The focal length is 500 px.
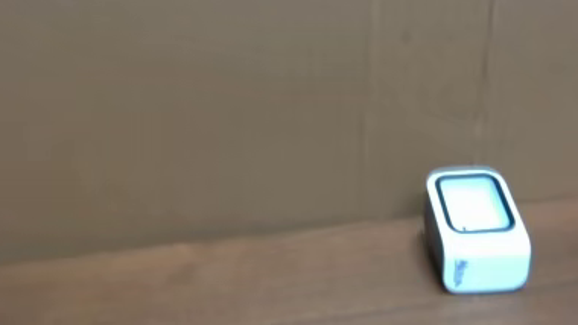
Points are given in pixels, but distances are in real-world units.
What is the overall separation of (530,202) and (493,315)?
243 millimetres

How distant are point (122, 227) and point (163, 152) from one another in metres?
0.123

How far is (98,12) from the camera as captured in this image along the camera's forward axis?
53.1 centimetres

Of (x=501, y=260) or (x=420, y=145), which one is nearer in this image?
(x=501, y=260)

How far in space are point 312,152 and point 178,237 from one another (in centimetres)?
21.3

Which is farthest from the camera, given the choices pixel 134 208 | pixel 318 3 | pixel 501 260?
pixel 134 208

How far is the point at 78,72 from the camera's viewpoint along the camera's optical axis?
55.5 centimetres

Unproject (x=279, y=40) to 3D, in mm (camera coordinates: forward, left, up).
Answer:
(563, 12, 136)

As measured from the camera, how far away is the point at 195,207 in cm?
64.1

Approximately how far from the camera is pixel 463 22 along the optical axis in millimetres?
577

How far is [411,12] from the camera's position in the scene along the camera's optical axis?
0.566 m

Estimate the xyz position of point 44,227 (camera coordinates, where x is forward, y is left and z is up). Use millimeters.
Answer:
(631, 320, -85)

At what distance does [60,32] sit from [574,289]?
621 millimetres

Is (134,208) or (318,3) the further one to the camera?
(134,208)

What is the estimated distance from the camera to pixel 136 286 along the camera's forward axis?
1.883 feet

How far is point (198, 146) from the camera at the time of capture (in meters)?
0.608

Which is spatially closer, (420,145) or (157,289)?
(157,289)

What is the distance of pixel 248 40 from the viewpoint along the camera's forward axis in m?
0.560

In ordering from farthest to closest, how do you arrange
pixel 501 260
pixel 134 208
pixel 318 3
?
pixel 134 208, pixel 318 3, pixel 501 260

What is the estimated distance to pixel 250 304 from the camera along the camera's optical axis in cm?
53.7

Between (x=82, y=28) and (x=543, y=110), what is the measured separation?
55.9 centimetres

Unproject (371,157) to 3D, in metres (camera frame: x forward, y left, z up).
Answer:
(0.638, -0.105, 0.006)

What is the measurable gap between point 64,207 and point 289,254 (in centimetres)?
29.5
